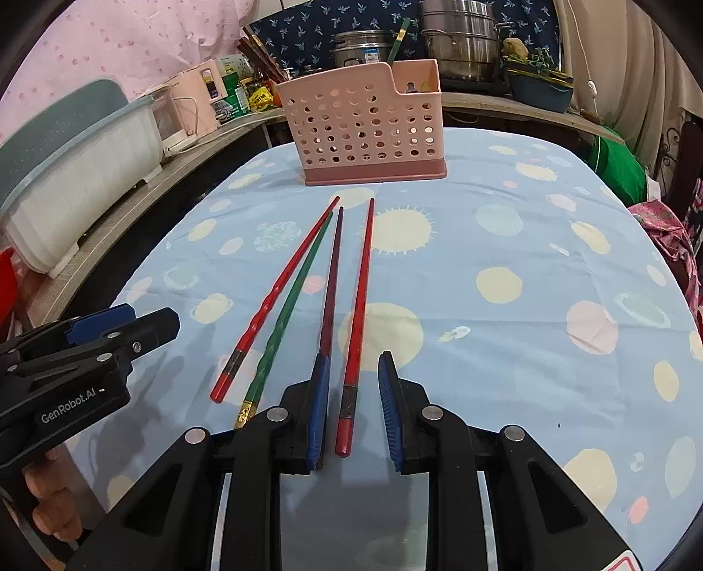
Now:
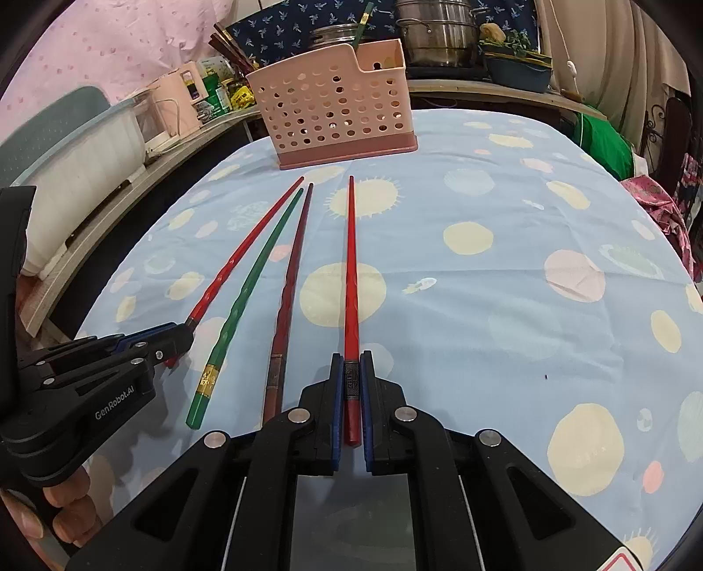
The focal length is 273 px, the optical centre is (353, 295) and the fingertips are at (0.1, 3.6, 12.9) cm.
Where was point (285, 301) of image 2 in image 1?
[324, 342]
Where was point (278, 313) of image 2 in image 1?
[317, 354]
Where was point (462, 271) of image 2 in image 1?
[493, 321]
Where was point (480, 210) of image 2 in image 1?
[510, 254]
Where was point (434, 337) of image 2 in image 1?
[466, 385]
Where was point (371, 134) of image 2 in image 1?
[402, 158]
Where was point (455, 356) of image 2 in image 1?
[483, 404]
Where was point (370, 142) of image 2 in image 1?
[400, 166]
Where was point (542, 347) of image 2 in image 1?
[558, 397]
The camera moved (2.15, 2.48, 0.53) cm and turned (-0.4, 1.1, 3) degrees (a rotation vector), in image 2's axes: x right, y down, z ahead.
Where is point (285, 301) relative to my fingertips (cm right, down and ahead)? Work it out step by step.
Same point in image 1: (324, 342)
Lens distortion: small
With the camera's turn undone = (324, 342) rotated by (0.4, -1.1, -3) degrees = (321, 342)
Disparity in y = 342 - 301 = 41 px
Pixels from centre = 342 - 295 = 47 px
Depth = (focal length · move down - pixels from centre · move ahead) / disparity = (273 · 2.48 - 47 · 0.53) / 41 = (677.04 - 24.91) / 41 = 652.13 / 41 = 15.9 cm
Right of the camera = (x - centre x) · depth / focal length = (285 - 353) · 15.9 / 273 = -4.0 cm
Down from the camera = (y - centre y) · depth / focal length = (301 - 295) · 15.9 / 273 = 0.3 cm
From the fingertips = (right, down, depth) - fingertips = (-4.0, 0.3, 15.9) - (0.1, 3.6, 12.9) = (-4.1, -3.3, 3.0) cm
Would the fingertips close on that exact spot? no
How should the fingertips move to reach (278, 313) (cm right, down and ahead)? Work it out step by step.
Same point in image 1: (317, 354)
Lens distortion: small
With the camera's turn undone = (317, 354) rotated by (0.4, -1.1, -3) degrees = (315, 354)
Disparity in y = 354 - 313 = 41 px
Pixels from centre = 354 - 295 = 59 px
Depth = (focal length · move down - pixels from centre · move ahead) / disparity = (273 · 2.48 - 59 · 0.53) / 41 = (677.04 - 31.27) / 41 = 645.77 / 41 = 15.8 cm
Right of the camera ≈ -4.5 cm
Down from the camera ≈ 1.1 cm
From the fingertips = (right, down, depth) - fingertips = (-4.5, 1.1, 15.8) - (0.1, 3.6, 12.9) = (-4.6, -2.5, 2.9) cm
Would the fingertips close on that exact spot? no
